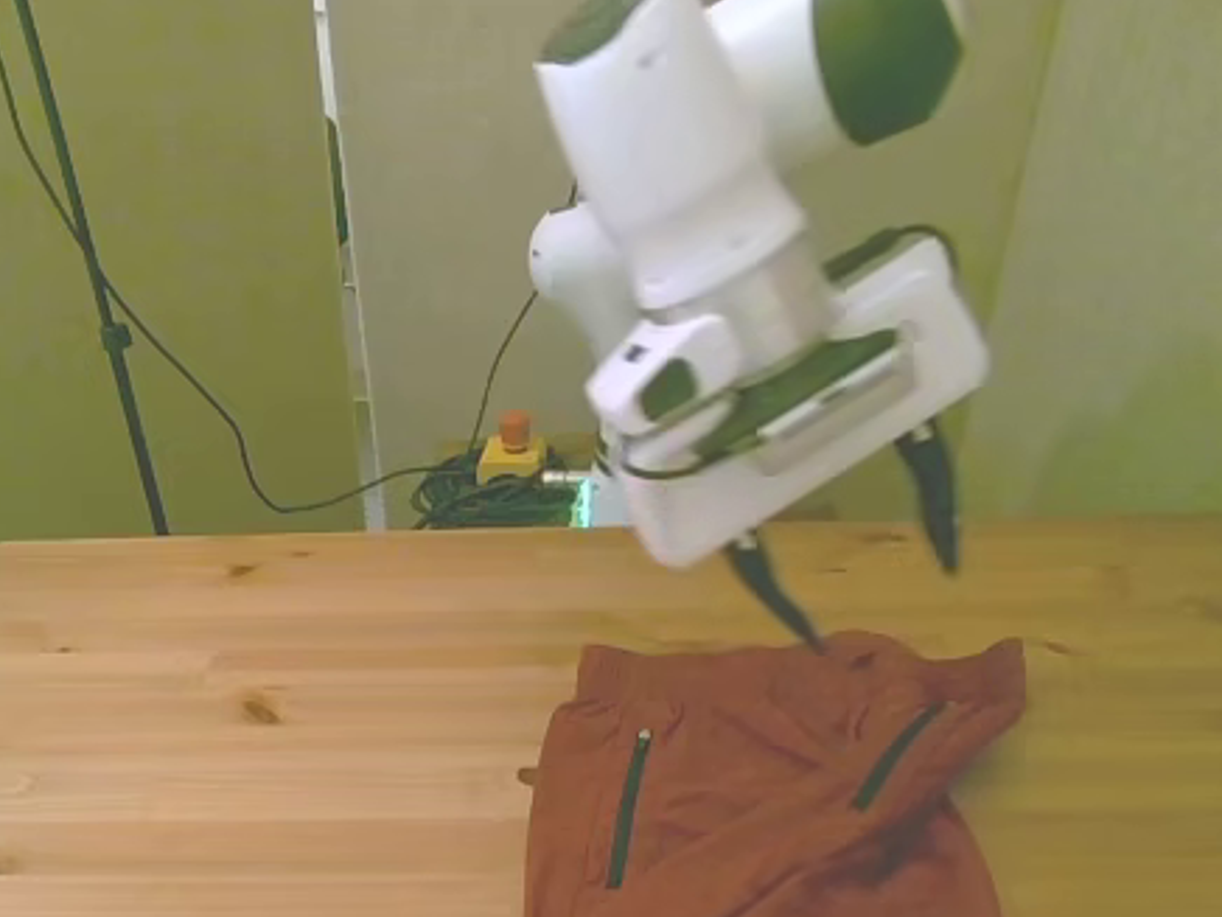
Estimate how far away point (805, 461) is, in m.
0.57
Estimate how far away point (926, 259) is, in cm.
55.7
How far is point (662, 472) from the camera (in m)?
0.56
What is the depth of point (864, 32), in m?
0.50
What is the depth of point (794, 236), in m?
0.52
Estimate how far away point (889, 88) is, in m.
0.51
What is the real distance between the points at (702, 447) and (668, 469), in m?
0.02
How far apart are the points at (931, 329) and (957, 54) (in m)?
0.12
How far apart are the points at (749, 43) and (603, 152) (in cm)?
10.5
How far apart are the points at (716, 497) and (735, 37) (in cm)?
22.1
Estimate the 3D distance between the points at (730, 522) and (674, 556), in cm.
3.4
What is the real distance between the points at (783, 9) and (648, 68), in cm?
9.9
